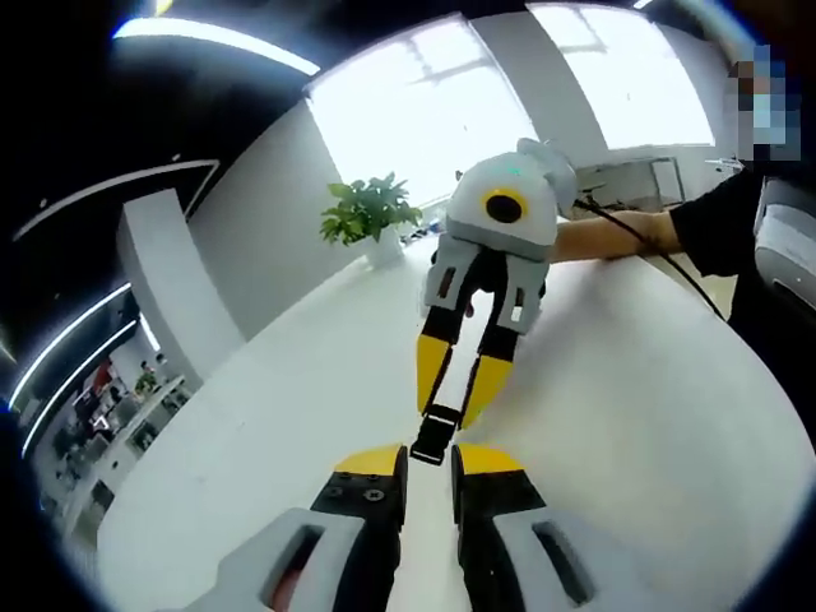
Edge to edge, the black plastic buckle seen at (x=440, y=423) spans 0.019 metres.
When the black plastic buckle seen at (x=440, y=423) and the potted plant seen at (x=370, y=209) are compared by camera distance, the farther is the potted plant.
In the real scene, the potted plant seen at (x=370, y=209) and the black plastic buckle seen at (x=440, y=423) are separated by 0.882 metres, point to point.
